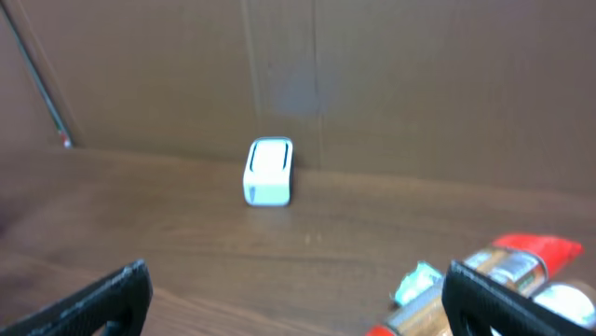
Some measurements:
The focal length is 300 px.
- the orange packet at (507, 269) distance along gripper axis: 18.6 cm
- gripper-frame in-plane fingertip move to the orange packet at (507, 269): right by 23.6 cm, down by 17.1 cm
